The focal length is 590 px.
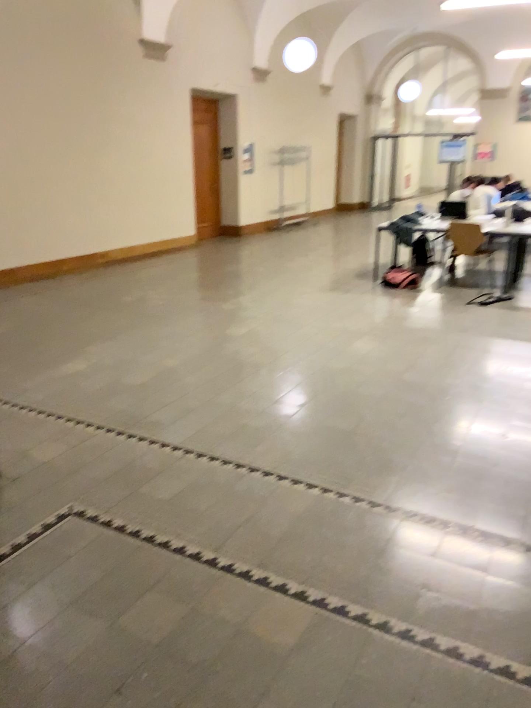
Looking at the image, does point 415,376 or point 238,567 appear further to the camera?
point 415,376

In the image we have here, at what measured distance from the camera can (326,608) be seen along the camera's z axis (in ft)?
7.02

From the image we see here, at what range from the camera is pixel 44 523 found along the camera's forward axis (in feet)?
8.64

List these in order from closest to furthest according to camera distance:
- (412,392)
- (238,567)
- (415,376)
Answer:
1. (238,567)
2. (412,392)
3. (415,376)

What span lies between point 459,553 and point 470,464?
812 millimetres

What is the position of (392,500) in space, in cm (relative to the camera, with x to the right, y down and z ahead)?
(62, 75, 284)

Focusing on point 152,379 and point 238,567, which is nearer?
point 238,567

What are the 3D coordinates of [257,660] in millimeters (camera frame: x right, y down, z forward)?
(-23, 1030, 1919)

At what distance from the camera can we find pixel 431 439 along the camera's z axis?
3.46 metres

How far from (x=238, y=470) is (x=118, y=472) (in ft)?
2.04

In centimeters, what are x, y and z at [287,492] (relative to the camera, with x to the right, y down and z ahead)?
(12, 72, 290)

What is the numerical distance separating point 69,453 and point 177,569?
4.03 feet

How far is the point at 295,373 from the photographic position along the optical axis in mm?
4508

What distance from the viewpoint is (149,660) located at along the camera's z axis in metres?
1.91

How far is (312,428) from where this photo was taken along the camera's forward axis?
3.60 m

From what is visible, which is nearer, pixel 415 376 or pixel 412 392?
pixel 412 392

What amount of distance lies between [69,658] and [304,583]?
87 centimetres

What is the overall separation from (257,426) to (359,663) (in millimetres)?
1835

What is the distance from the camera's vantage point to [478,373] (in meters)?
4.52

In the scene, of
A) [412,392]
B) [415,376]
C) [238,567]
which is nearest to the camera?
[238,567]

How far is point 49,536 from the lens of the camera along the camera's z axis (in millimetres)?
2541

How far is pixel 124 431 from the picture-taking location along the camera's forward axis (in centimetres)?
354

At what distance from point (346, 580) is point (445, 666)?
48 centimetres
